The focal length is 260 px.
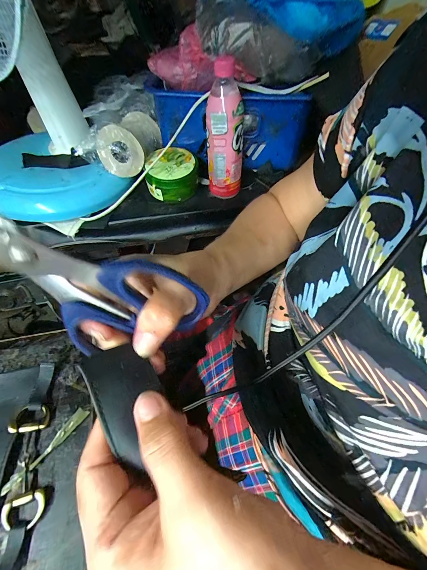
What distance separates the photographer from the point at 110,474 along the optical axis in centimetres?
12.3

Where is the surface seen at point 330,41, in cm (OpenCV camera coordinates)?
(18.7, -38.9, 41.5)

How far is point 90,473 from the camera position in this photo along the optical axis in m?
0.121

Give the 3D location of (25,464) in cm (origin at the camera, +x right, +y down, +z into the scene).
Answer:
(-13.0, 12.4, 18.2)

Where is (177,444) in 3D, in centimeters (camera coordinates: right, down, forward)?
(-1.6, 7.2, 11.8)

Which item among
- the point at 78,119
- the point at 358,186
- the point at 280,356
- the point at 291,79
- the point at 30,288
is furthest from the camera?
the point at 30,288

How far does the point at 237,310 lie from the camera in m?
0.321

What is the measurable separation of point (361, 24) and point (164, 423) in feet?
1.990

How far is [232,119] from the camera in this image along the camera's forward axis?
403 mm

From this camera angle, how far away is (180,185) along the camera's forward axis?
49.2cm

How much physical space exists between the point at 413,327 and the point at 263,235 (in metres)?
0.176

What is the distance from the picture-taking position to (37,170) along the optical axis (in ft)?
1.611

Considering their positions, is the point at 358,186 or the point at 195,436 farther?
the point at 358,186

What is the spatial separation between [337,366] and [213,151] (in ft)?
1.332

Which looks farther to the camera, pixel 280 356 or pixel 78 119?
pixel 78 119

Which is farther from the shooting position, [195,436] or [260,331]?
[260,331]

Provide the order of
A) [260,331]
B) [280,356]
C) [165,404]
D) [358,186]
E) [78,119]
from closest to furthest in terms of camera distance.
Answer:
[165,404]
[358,186]
[280,356]
[260,331]
[78,119]

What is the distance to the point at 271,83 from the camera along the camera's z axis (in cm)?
45.8

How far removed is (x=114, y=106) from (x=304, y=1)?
13.96 inches

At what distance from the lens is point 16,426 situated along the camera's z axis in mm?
194

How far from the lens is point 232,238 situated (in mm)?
258

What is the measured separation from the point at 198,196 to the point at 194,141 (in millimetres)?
103

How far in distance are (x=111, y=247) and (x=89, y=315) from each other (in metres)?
0.407
